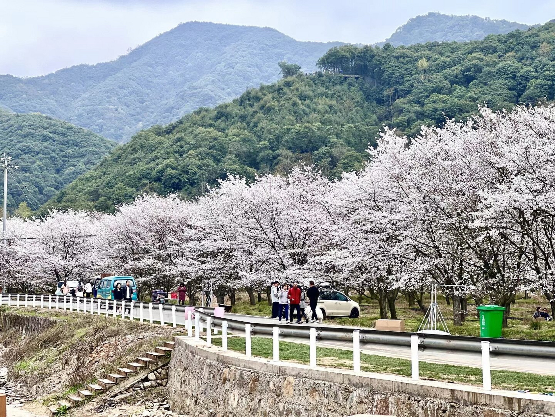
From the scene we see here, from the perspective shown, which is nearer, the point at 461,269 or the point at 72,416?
the point at 72,416

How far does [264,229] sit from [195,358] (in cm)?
2106

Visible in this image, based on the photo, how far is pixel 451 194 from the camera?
26531mm

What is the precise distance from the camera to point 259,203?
40062mm

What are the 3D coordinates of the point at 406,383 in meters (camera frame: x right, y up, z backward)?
(2.05, -2.77, -10.48)

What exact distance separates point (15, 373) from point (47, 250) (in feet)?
105

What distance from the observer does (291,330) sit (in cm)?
1560

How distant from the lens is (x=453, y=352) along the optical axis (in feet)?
36.3

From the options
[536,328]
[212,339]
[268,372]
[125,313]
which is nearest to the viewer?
[268,372]

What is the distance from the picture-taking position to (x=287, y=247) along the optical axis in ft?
125

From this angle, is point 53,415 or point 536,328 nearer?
point 53,415

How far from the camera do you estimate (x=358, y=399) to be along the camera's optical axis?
11.4m

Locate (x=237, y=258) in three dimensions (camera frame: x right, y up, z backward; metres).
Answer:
(-2.52, -3.13, -41.81)

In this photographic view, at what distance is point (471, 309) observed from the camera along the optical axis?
133ft

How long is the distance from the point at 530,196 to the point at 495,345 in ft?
40.0

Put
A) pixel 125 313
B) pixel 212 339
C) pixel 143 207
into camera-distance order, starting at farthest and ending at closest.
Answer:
pixel 143 207 → pixel 125 313 → pixel 212 339

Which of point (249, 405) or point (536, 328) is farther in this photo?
point (536, 328)

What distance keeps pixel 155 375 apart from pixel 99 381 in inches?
78.9

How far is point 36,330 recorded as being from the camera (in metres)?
37.6

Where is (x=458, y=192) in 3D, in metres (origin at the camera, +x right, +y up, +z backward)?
(7.14, 0.65, -26.17)

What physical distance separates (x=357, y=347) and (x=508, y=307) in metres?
23.7

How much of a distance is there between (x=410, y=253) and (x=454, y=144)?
5097 mm

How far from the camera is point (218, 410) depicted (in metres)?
15.5
